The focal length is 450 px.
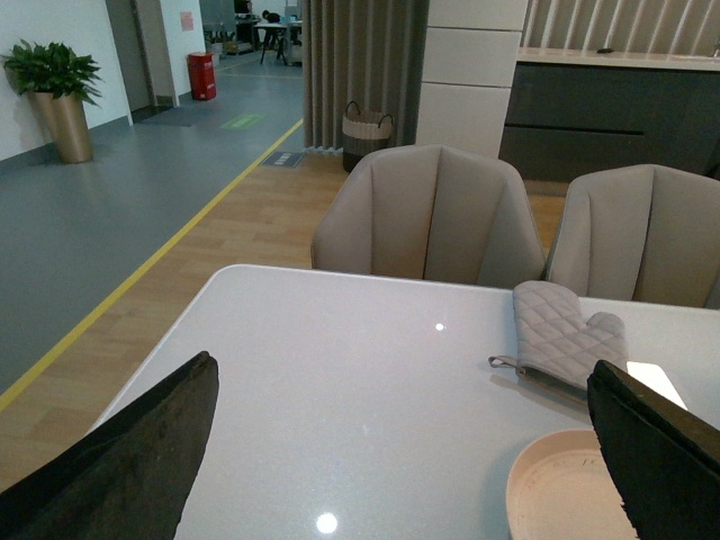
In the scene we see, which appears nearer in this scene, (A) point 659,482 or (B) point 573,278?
(A) point 659,482

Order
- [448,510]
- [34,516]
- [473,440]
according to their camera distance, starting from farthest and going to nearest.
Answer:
[473,440] → [448,510] → [34,516]

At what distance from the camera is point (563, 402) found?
55.3 cm

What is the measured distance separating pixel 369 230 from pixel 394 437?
0.479 metres

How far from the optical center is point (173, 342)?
2.105 ft

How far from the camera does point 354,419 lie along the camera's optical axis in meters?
0.525

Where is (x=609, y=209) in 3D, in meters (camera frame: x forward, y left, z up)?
(0.827, -0.463, 0.123)

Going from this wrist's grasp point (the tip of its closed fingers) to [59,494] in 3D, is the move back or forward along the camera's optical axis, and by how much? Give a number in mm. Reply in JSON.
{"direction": "back", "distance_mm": 42}

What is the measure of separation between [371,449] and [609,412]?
432 millimetres

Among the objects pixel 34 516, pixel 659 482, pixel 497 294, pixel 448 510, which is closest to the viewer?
pixel 34 516

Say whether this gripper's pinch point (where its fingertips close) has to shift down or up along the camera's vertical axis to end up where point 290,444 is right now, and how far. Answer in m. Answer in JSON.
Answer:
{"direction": "down", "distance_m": 0.164}

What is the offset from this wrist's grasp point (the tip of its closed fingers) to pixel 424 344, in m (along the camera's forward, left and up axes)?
(0.549, -0.086, -0.078)

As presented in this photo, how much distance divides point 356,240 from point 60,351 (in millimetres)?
1306

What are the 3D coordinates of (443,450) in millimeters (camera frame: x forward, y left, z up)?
(489, -92, -191)

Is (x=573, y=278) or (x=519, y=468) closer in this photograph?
(x=519, y=468)

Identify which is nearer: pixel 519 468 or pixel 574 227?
pixel 519 468

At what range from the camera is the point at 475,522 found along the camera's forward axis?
0.417 m

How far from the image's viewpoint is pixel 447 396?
0.561 metres

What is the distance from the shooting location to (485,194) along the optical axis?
839mm

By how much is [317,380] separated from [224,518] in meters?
0.201

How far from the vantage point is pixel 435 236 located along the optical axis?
89.3 centimetres

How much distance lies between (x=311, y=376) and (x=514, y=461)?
0.267m

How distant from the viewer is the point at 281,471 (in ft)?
1.513

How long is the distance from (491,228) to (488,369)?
1.118ft

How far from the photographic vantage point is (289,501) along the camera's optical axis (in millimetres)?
433

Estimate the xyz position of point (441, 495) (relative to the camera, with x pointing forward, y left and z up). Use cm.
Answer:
(44.2, -8.1, -21.7)

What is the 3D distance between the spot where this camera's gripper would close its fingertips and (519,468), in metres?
0.411
